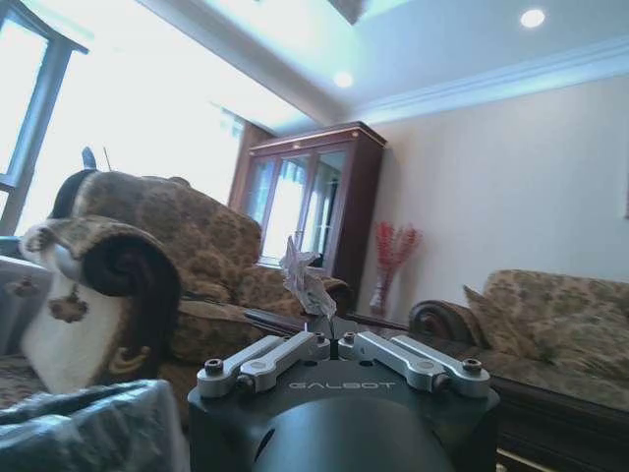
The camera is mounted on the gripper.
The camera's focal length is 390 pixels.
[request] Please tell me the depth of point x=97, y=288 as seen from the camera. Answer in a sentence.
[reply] It's roughly 3.6 feet from the lens.
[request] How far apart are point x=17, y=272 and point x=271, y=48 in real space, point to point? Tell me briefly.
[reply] roughly 8.3 feet
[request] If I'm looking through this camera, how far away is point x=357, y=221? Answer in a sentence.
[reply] The depth is 10.9 feet.
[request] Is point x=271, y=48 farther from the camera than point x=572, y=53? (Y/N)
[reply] Y
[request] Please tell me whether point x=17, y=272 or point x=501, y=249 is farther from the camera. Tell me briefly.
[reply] Looks like point x=501, y=249.
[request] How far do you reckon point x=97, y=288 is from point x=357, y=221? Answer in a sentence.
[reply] It's about 8.0 feet.
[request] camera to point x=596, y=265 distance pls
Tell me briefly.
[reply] 7.4 feet, roughly.
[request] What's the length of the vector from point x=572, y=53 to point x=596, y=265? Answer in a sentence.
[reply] That's roughly 4.8 feet.
